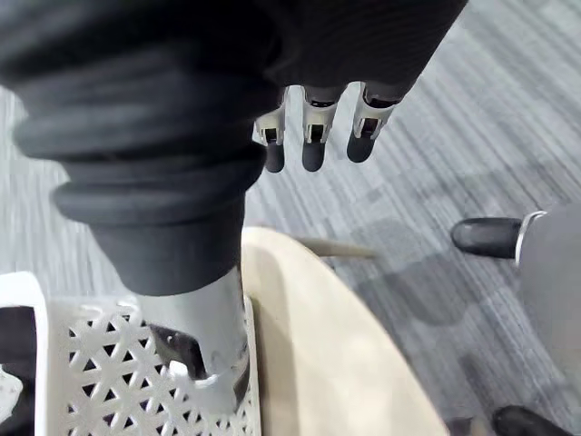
Give the depth of the spot at (239, 304) relative to the camera.
Answer:
8.2 centimeters
Calculate the distance from the spot at (484, 141) to the spot at (182, 216).
Answer:
66.6 centimeters
The spot at (326, 413) or the spot at (508, 391), farther from camera?
Answer:
the spot at (508, 391)
Is the spot at (402, 317) nearer to the camera than the spot at (182, 216), or the other way round?
Answer:
the spot at (182, 216)
Is the spot at (484, 141) less than 120 centimeters from the camera?
Answer:
yes
From the camera, how far is the spot at (502, 220)?
Answer:
48.8 centimeters
